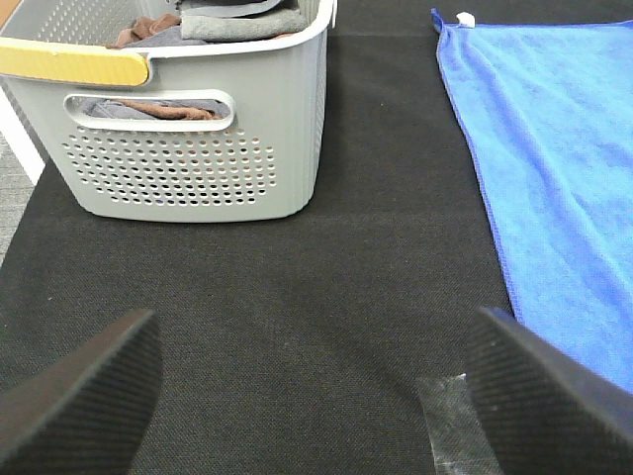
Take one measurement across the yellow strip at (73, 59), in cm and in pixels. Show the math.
True size ≈ 2.5 cm
Edge pixels: (72, 82), (75, 45)
Size in the image = √((75 − 72)² + (82 − 45)²) = 37 px
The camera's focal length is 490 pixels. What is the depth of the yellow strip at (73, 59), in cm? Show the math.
Distance from the camera = focal length × true size / size in the image = 490 × 2.5 / 37 = 33.1 cm
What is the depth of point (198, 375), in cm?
36.7
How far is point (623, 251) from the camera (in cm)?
43.5
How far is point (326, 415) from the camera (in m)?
0.347
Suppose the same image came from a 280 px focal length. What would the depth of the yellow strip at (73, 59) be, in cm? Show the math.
Distance from the camera = focal length × true size / size in the image = 280 × 2.5 / 37 = 18.9 cm
